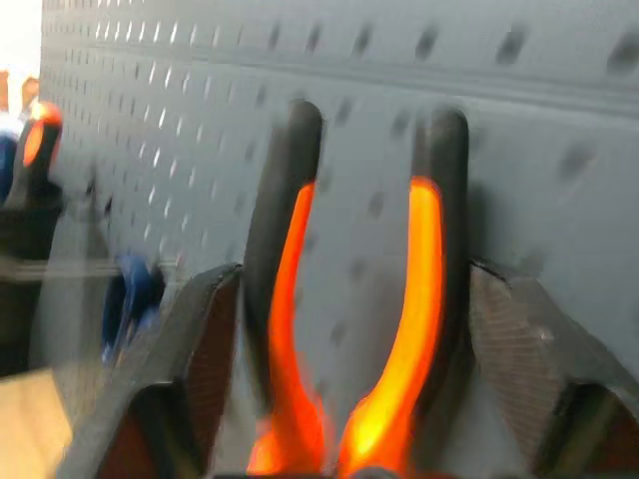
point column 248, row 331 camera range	85 millimetres
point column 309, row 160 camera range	86 millimetres
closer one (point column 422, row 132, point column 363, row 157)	Point column 422, row 132
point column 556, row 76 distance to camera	86 millimetres
